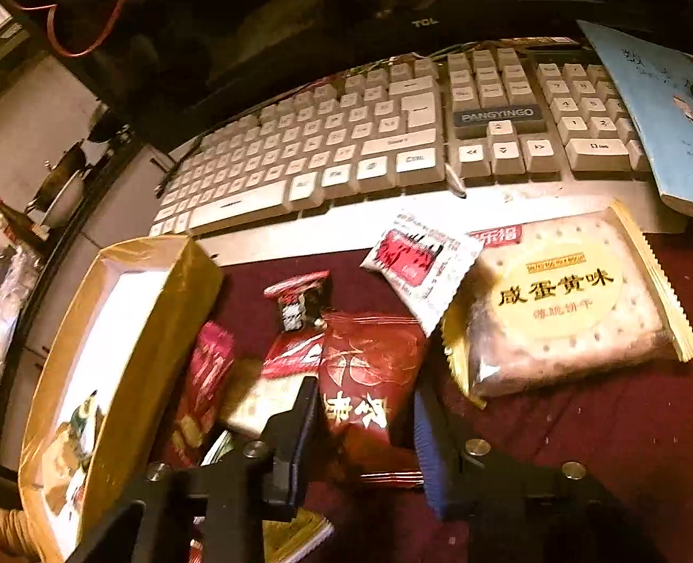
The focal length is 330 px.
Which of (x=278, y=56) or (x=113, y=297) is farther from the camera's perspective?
(x=113, y=297)

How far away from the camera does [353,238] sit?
189 mm

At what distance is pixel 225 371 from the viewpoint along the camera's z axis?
5.78 inches

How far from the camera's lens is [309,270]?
19.3cm

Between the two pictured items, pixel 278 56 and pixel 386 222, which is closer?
pixel 386 222

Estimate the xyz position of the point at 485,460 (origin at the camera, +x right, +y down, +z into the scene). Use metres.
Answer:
(0.035, 0.045, 0.069)

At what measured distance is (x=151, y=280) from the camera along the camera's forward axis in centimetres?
28.1

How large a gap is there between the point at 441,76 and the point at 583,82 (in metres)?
0.10

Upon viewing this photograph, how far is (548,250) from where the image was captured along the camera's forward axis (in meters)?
0.11

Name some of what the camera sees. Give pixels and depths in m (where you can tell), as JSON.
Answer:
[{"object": "blue notebook", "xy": [675, 121]}, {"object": "keyboard", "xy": [354, 148], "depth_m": 0.195}, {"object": "white-and-red sachet", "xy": [424, 265], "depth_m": 0.130}, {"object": "red-and-black packet", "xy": [295, 319], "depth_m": 0.157}, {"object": "dark red snack packet", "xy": [370, 351], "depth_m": 0.115}, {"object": "maroon cloth", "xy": [622, 442], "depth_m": 0.076}]

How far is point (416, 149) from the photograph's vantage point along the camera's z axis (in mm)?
173

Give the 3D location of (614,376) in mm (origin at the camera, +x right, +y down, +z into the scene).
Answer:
(101, 34, 91)

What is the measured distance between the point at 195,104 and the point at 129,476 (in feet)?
1.14

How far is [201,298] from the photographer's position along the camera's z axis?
0.670 ft

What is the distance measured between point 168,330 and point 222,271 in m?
0.07

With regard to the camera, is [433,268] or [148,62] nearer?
[433,268]

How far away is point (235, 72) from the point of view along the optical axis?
0.26 metres

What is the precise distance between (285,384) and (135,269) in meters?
0.27
